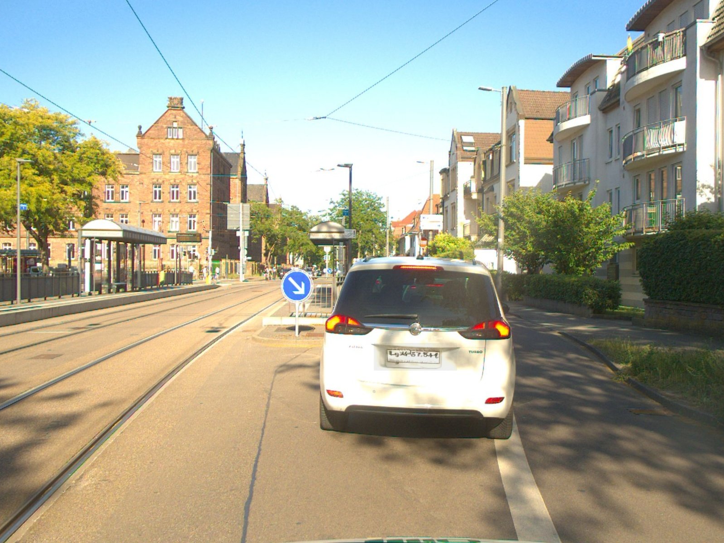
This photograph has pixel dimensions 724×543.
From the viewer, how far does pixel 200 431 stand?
6.91m

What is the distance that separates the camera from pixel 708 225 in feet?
61.6

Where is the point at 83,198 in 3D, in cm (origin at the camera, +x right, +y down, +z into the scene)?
(-2209, -554, 5870)

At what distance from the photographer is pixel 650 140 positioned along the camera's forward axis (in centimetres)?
2686

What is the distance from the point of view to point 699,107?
24.6m

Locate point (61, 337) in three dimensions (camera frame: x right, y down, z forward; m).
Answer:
(-6.61, 1.38, 16.32)

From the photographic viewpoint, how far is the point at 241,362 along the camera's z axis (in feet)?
39.1

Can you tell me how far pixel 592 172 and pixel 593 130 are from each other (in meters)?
1.91

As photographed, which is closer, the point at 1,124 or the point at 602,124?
the point at 602,124

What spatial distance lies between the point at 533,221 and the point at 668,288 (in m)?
12.4

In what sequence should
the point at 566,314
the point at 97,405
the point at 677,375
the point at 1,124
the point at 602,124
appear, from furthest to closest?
the point at 1,124 → the point at 602,124 → the point at 566,314 → the point at 677,375 → the point at 97,405

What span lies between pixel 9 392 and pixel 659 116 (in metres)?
25.3

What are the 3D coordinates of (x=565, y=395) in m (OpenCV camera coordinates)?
(2.64, 1.52, 9.38)

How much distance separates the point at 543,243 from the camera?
30.7m

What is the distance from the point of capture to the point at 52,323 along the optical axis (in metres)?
20.0

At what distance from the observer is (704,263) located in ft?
52.0

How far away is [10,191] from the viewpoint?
51.5m

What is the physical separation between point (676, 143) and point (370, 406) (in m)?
23.1

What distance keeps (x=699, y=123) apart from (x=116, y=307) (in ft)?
71.2

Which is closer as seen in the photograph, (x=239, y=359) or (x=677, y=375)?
(x=677, y=375)

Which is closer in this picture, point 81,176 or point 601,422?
point 601,422

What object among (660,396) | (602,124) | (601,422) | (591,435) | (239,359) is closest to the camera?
(591,435)

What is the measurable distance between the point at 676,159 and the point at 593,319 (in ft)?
25.6
